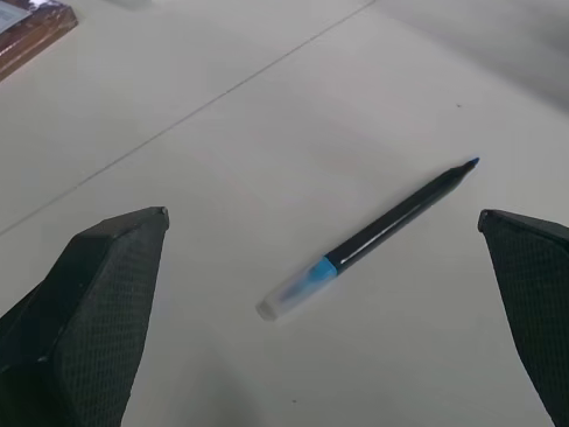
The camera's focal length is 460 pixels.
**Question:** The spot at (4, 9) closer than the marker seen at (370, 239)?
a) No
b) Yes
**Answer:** a) No

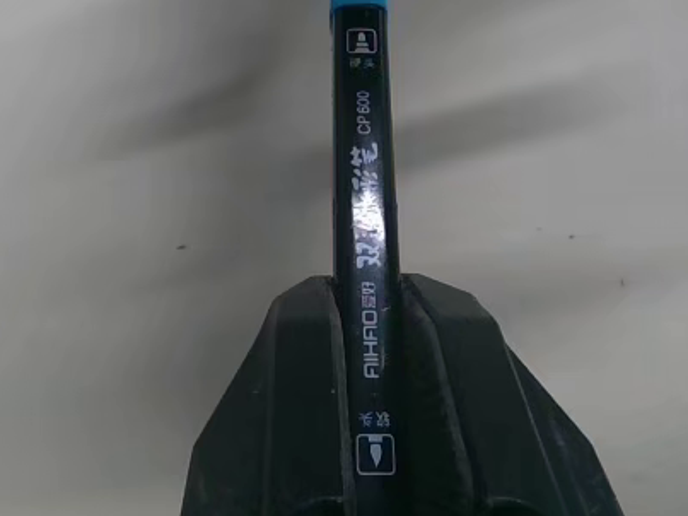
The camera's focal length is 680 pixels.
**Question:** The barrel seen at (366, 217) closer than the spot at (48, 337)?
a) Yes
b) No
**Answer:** a) Yes

